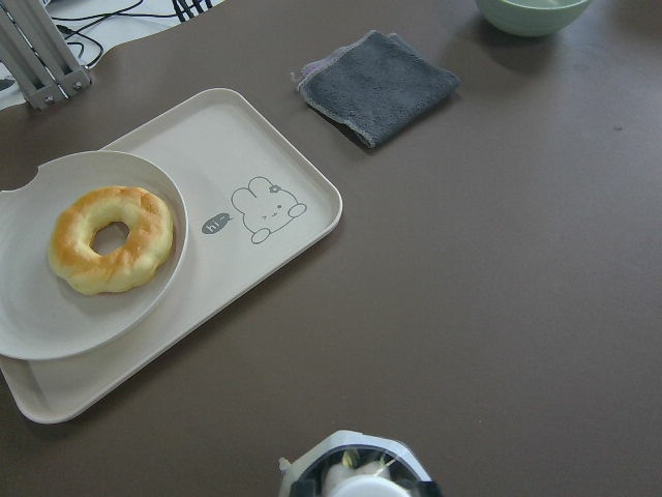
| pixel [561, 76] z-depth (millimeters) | 505 |
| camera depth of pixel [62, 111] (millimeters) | 520 |
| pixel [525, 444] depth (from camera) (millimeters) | 338 |
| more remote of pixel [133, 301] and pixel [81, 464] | pixel [133, 301] |
